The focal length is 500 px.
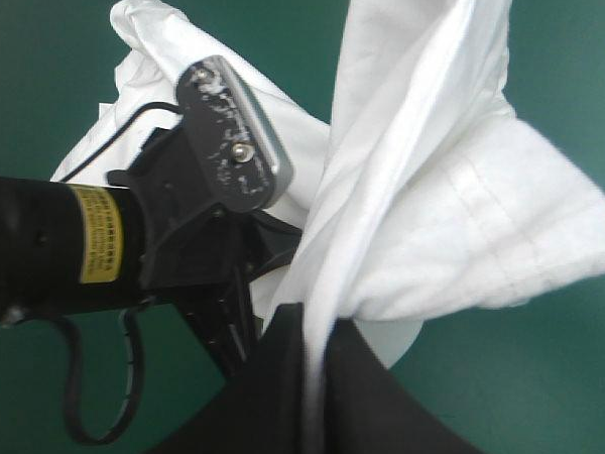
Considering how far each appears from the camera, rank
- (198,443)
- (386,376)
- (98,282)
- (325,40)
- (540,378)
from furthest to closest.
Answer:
(325,40) > (540,378) > (98,282) > (386,376) > (198,443)

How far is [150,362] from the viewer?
40.7 centimetres

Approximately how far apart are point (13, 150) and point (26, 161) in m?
0.03

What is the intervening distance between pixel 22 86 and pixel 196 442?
0.57m

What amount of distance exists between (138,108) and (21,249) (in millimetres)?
274

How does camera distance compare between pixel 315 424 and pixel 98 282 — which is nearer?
pixel 315 424

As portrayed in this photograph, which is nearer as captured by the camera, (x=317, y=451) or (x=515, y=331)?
(x=317, y=451)

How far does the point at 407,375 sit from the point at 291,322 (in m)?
0.22

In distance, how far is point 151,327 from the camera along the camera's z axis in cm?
40.9

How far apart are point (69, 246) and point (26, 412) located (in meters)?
0.37

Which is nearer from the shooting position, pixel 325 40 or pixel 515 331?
pixel 515 331

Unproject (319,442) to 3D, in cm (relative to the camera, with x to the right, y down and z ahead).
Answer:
(0.3, 4.1, 9.6)

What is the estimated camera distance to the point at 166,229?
20.6 cm

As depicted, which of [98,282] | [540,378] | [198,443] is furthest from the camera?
[540,378]

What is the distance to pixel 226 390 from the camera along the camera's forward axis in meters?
0.08

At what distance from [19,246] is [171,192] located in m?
0.06

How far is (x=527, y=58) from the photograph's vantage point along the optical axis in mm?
292

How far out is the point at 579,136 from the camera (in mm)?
275

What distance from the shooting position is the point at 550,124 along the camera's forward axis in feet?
0.93

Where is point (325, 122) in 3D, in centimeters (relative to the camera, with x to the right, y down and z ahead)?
(1.6, -7.4, 35.0)

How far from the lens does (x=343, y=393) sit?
81 mm

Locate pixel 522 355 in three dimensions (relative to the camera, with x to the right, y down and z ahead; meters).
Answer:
(0.121, 0.070, 0.277)

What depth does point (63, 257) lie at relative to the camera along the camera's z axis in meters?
0.19
